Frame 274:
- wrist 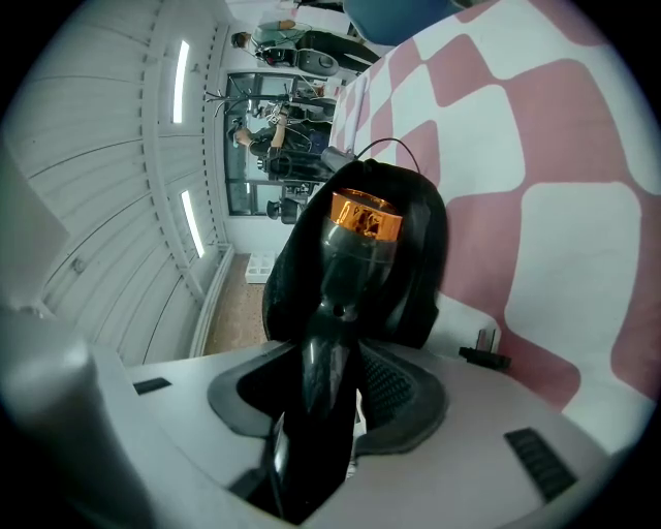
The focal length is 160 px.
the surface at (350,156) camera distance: 29 cm.
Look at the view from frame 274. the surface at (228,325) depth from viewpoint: 278 cm.
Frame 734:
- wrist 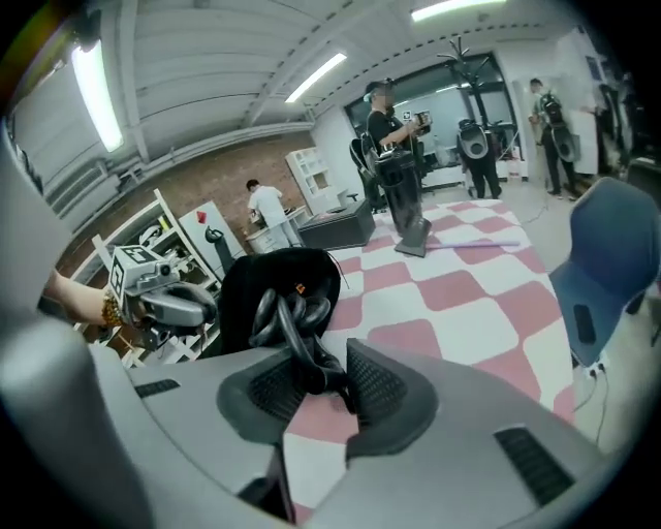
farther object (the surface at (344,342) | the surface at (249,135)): The surface at (249,135).
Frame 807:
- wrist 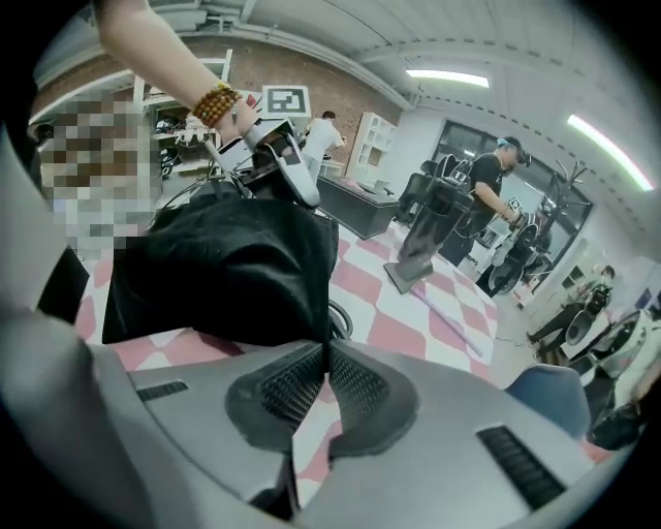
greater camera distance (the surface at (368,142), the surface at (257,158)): The surface at (368,142).
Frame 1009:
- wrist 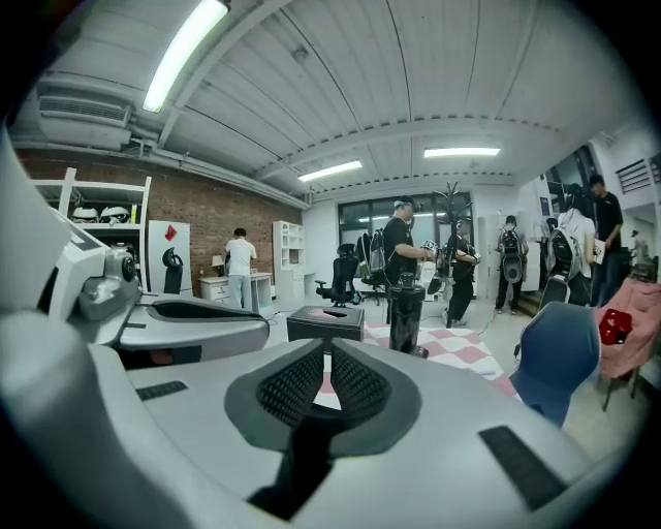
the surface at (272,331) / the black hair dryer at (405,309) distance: 221 cm.
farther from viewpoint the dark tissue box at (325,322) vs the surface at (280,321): The surface at (280,321).
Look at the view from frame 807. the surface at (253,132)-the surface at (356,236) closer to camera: The surface at (253,132).
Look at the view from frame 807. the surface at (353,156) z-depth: 306 cm.
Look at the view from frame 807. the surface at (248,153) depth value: 17 cm.
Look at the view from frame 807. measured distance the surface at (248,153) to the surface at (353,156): 370 cm.
